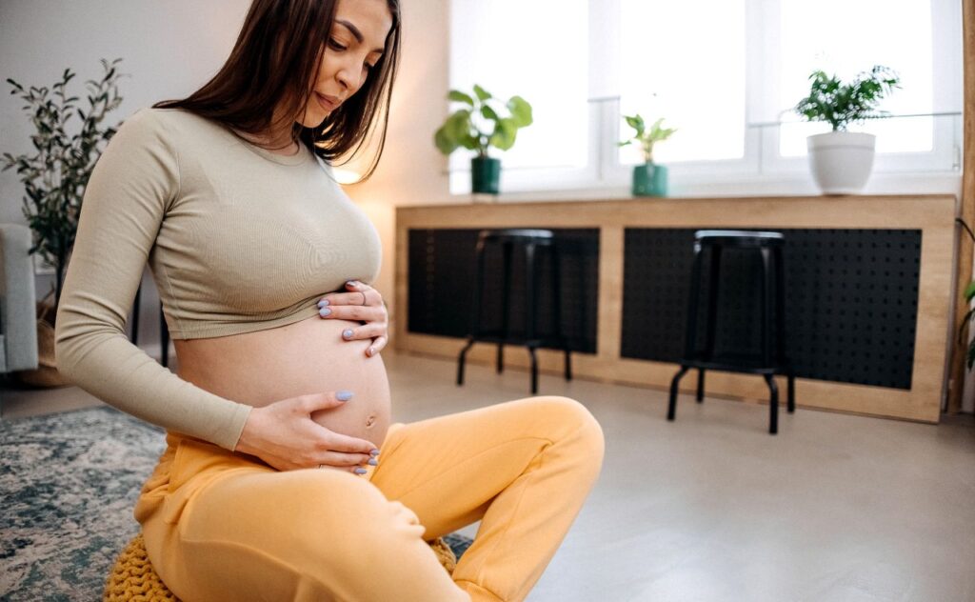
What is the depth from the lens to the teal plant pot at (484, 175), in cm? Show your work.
Edges: (485, 155), (485, 194)
Actual size across the line of sight ≈ 22.8 cm
Apparent size = 194 − 155 = 39 px
Focal length ≈ 720 px
Depth = focal length × actual size ÷ apparent size = 720 × 22.8 ÷ 39 = 420.9 cm
